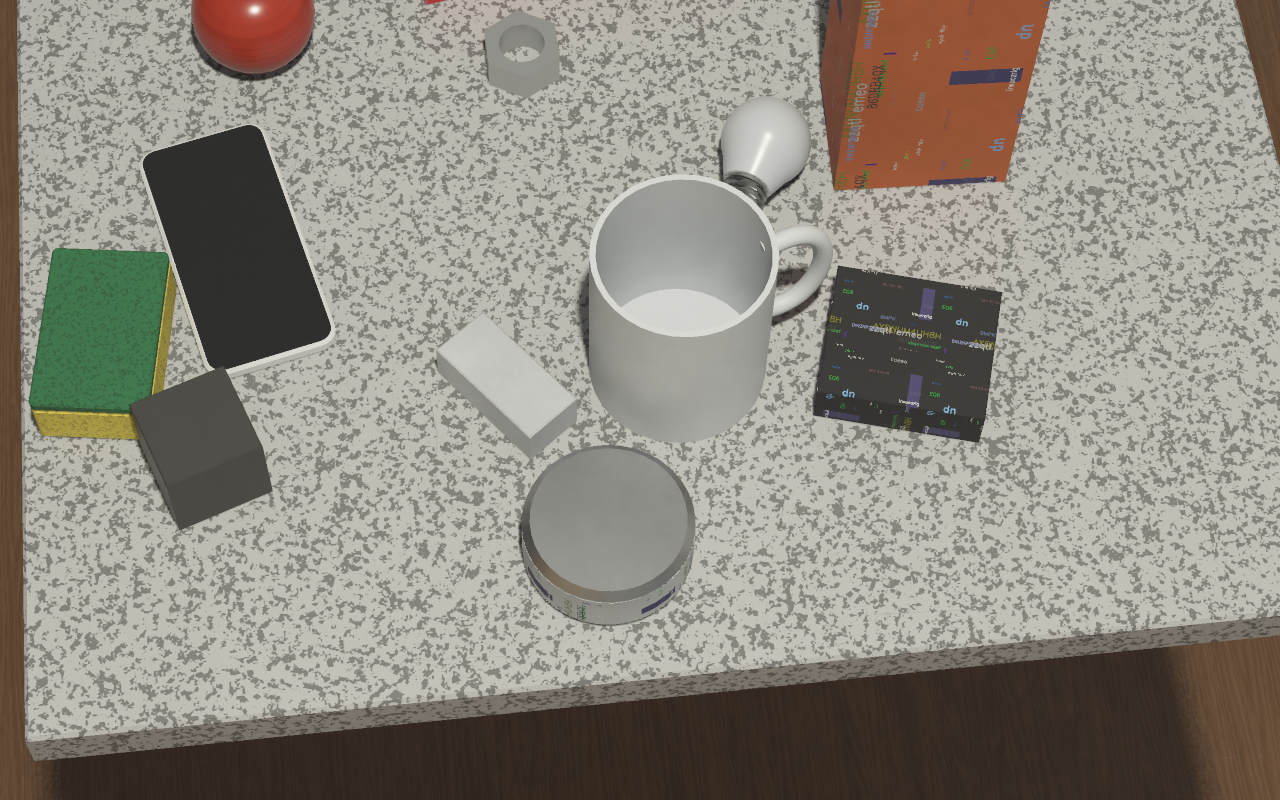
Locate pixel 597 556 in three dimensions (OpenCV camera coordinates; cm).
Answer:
(-2.1, 7.6, 132.0)

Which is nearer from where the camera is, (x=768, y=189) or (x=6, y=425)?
(x=768, y=189)

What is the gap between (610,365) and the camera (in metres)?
1.35

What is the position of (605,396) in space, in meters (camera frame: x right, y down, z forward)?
(-0.017, -0.002, 1.385)

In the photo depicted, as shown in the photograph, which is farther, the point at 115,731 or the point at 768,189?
the point at 768,189

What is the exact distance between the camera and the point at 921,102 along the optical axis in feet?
4.57

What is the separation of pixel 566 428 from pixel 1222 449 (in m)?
0.33

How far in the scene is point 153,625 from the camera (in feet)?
4.38

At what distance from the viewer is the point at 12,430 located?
236.1cm

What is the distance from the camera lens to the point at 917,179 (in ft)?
4.78

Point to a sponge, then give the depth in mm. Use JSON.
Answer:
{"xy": [101, 340], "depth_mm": 1371}

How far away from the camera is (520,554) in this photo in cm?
135.8

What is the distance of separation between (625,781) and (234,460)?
0.96 meters

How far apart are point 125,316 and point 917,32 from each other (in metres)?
0.42

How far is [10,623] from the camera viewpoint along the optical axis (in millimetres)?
2277

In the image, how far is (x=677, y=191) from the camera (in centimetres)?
134.3

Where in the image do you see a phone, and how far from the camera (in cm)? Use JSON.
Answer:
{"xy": [237, 251], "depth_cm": 142.8}

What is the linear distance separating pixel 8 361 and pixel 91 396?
42.31 inches

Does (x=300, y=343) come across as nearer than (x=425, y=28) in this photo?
Yes
